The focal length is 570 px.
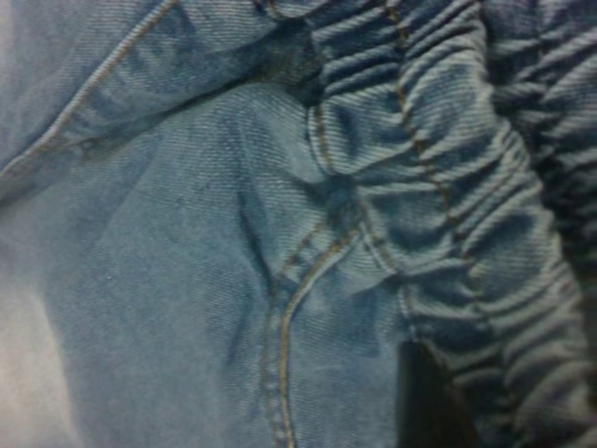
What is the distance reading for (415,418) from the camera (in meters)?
0.09

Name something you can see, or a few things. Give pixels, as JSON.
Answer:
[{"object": "ruffled waistband", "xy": [466, 187]}]

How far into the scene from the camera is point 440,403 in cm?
9.7

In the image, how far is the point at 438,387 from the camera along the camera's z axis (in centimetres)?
10.2

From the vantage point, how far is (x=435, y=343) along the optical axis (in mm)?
113

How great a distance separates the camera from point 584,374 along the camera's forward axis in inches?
3.77

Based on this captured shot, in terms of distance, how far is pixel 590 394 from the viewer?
9.5cm

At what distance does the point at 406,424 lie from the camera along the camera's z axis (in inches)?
3.60
